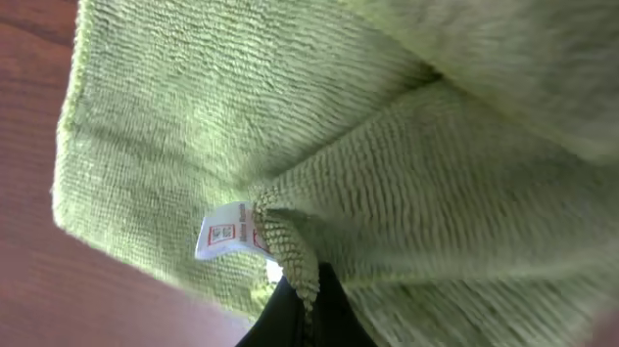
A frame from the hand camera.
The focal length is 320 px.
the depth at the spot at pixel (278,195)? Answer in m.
Somewhere near 0.099 metres.
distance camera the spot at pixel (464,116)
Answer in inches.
I'd estimate 3.5 inches.
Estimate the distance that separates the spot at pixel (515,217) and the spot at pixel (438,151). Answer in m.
About 0.028 metres.
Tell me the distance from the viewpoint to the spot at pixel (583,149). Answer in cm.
It's roughly 8.4 centimetres from the lens.
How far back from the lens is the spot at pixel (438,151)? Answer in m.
Looks like 0.092 metres.
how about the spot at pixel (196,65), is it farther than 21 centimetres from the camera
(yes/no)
No
